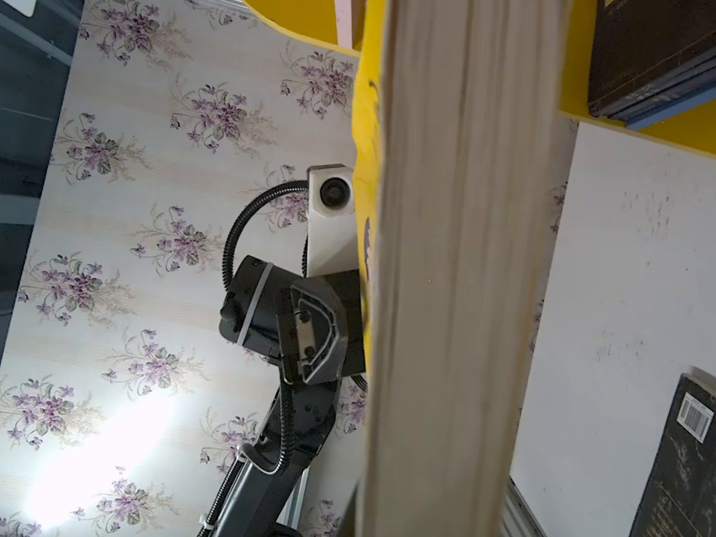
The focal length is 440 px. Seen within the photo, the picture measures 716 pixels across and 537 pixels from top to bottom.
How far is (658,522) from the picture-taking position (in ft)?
1.345

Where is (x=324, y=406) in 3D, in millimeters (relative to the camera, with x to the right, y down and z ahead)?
(-26, 115, 406)

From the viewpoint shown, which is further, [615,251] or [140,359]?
[140,359]

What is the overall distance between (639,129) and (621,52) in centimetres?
7.5

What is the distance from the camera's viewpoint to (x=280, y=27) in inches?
14.49

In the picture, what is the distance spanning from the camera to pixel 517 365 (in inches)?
2.52

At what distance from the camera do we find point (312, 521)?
884mm

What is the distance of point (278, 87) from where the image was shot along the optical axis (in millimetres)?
844

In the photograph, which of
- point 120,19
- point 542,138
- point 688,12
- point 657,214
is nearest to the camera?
point 542,138

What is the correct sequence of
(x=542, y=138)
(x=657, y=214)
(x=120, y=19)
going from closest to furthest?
(x=542, y=138) < (x=657, y=214) < (x=120, y=19)

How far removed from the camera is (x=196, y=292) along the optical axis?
34.32 inches

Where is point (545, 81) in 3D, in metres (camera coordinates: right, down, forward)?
(0.027, -0.025, 0.058)

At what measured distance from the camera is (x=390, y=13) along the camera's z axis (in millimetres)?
57

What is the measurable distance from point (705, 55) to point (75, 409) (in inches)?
40.29

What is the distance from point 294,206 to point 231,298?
48.6 cm

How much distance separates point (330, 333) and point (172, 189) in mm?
681

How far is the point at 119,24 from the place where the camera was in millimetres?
838

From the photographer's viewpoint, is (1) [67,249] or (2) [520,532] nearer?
(2) [520,532]

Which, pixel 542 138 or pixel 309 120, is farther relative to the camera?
pixel 309 120

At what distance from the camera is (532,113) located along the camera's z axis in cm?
5.8

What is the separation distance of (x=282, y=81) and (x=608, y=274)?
65.8 centimetres

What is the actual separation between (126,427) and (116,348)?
0.138 meters

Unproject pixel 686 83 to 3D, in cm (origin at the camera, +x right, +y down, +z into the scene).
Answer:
(22.7, -12.0, 27.0)
